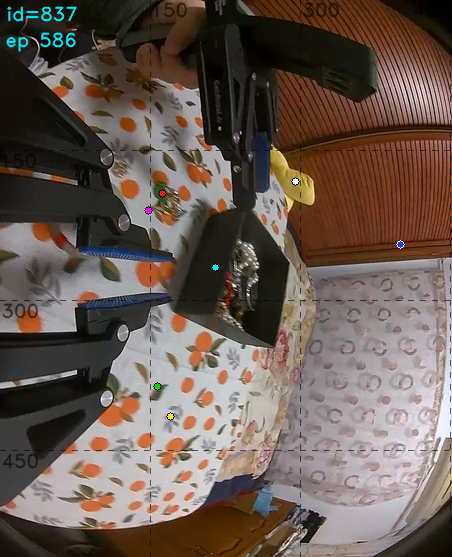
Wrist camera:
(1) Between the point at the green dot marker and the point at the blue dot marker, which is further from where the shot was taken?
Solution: the point at the blue dot marker
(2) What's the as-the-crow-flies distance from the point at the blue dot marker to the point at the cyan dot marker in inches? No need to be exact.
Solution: 51 inches
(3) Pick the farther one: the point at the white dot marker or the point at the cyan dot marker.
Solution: the point at the white dot marker
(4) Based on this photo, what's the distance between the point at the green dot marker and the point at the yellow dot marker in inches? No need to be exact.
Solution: 2 inches
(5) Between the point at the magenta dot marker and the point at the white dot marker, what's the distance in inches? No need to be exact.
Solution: 21 inches
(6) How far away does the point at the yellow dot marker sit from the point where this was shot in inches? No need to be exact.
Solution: 8 inches
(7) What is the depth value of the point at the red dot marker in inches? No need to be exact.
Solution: 8 inches
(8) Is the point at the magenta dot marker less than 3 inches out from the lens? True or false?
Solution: false
